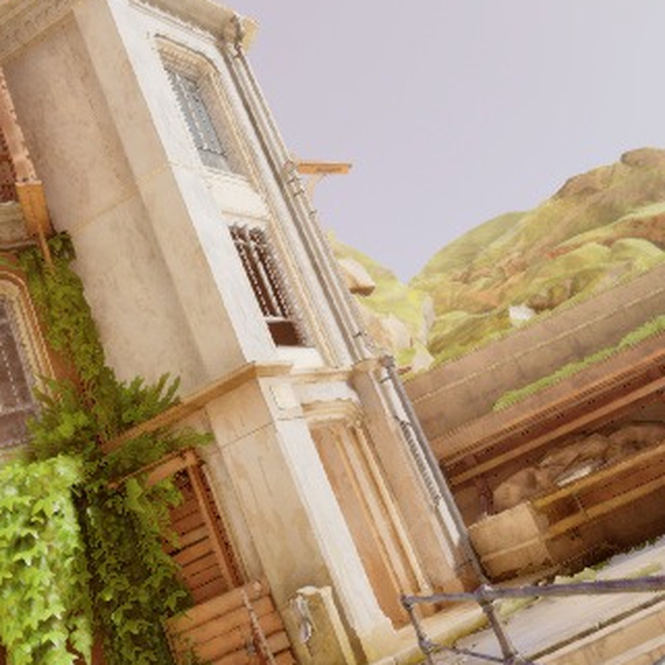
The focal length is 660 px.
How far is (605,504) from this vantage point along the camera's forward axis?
368 inches

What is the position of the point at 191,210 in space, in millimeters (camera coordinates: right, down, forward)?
(-2222, -1953, 11375)

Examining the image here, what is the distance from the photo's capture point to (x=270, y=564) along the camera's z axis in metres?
9.48

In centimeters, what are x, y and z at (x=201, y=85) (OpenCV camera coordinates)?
(-258, -503, 1448)

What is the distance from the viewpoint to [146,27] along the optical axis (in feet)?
44.0

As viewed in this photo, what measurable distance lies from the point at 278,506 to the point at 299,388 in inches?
87.0

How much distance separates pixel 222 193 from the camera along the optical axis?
41.5 feet

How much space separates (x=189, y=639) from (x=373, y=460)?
4.06 m

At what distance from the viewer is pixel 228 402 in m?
10.2

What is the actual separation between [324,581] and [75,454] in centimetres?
445

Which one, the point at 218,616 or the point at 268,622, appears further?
the point at 218,616

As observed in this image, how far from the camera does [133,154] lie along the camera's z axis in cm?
1194

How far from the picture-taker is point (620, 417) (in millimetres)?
12349

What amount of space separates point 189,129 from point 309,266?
3.49 m

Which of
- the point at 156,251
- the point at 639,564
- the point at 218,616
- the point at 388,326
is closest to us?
the point at 639,564

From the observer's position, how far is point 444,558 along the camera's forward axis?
11.0 m

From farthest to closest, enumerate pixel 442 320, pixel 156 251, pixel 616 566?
pixel 442 320
pixel 156 251
pixel 616 566

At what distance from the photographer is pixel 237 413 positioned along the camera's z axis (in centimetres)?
1013

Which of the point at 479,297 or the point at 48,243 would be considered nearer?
the point at 48,243

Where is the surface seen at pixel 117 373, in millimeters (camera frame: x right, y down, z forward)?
(-3471, 731, 11450)

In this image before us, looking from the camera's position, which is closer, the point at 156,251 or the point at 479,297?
the point at 156,251

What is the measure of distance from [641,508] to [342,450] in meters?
5.23

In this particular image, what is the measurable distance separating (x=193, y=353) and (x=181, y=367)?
1.03 ft
